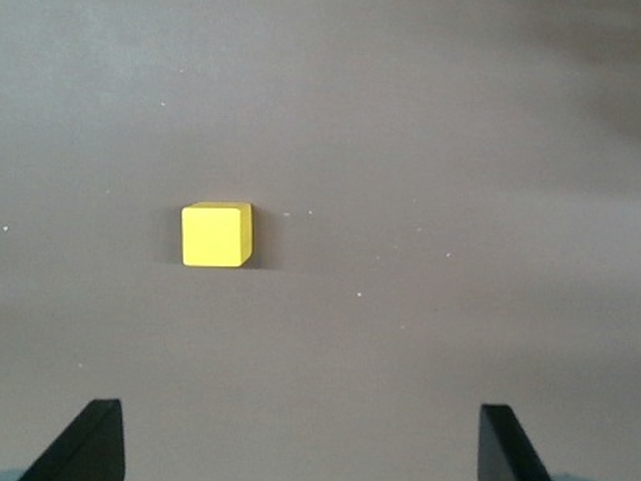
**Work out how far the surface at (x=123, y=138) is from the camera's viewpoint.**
About 557mm.

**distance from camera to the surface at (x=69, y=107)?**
About 556mm.

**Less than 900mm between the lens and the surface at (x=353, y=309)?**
Yes.

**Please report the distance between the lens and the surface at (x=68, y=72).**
About 551mm.

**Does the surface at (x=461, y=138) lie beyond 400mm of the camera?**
Yes.

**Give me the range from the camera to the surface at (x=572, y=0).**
About 504mm.

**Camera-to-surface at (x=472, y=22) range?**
About 514mm.

